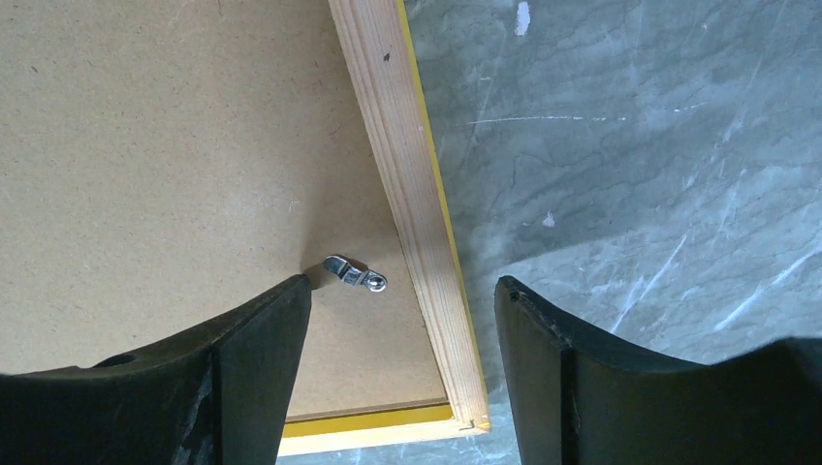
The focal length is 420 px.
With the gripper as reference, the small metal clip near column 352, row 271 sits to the left.
